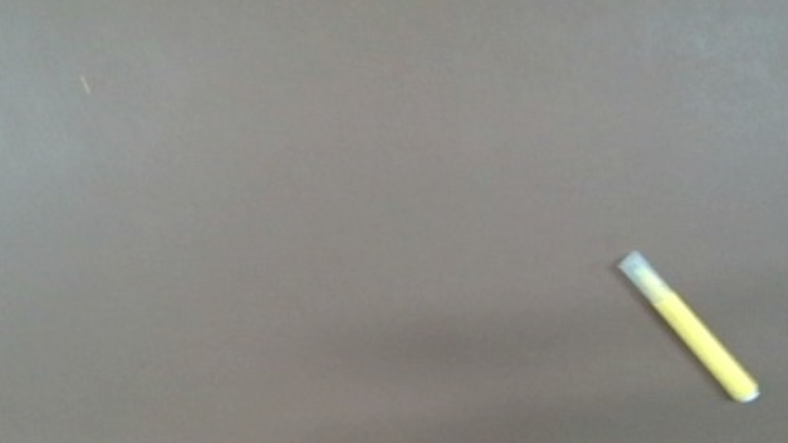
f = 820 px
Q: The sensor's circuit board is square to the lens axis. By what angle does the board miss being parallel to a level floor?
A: 9°
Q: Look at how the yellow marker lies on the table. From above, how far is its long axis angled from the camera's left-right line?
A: 45°
